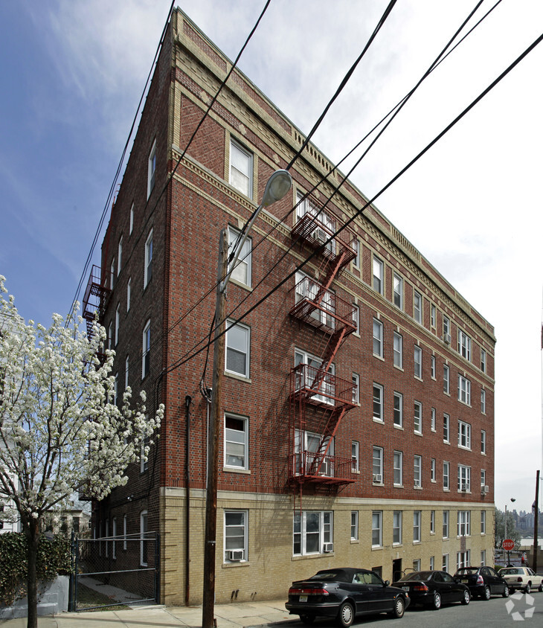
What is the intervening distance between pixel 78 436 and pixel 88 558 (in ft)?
59.9

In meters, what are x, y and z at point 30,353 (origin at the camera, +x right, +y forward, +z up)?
(-4.50, 11.09, -0.73)

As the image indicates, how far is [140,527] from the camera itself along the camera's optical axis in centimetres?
1811

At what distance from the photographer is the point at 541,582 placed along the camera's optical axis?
31.0 meters

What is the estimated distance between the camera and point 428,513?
30359mm

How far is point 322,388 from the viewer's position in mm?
22812

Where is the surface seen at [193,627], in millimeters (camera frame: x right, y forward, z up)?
(-1703, 12898, -6804)

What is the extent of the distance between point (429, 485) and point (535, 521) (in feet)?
78.7

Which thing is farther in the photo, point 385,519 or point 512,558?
point 512,558

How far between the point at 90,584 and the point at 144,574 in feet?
17.1

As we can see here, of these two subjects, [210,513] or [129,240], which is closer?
[210,513]

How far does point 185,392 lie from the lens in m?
17.3

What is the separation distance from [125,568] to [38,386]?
1088 centimetres

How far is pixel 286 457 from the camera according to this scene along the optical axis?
20.3 metres

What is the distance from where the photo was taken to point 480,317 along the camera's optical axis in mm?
43500

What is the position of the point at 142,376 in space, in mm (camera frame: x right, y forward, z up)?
(-4387, 20203, -2136)

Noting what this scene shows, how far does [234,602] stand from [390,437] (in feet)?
41.7

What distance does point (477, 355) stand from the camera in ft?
137

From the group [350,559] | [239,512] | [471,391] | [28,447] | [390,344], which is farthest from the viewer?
[471,391]

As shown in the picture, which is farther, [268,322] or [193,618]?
[268,322]

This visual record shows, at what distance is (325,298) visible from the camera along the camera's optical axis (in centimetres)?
2417

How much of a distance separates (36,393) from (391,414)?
65.4 ft

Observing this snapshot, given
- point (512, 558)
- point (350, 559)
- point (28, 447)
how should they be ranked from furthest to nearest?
point (512, 558)
point (350, 559)
point (28, 447)
